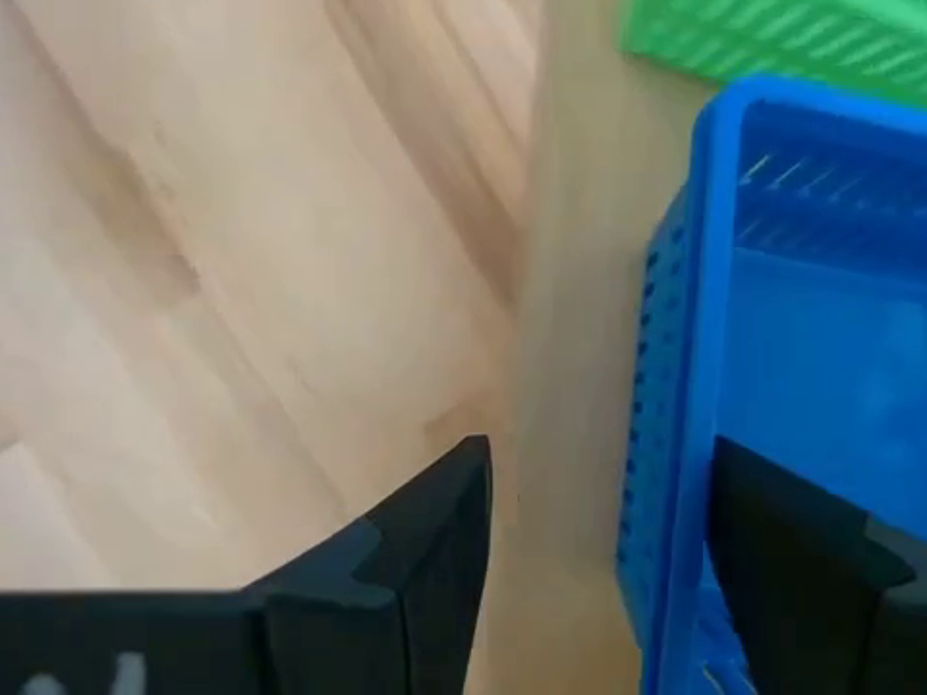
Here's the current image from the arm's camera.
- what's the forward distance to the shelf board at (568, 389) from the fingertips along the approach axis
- 5.2 centimeters
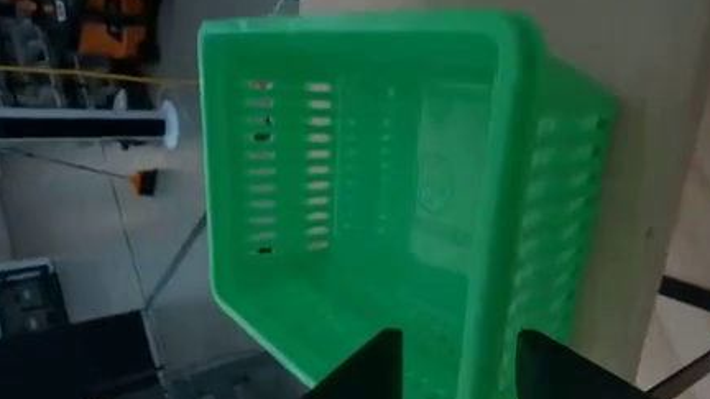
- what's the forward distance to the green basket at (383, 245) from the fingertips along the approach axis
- 12.0 centimeters
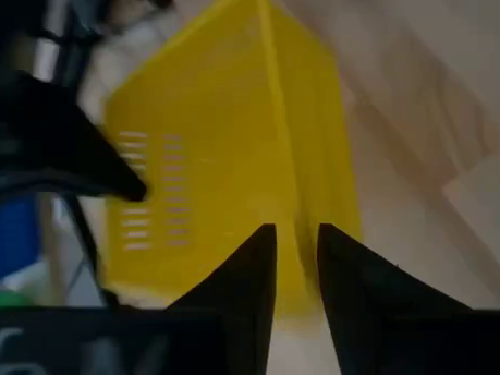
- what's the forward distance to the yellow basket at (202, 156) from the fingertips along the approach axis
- 12.7 centimeters
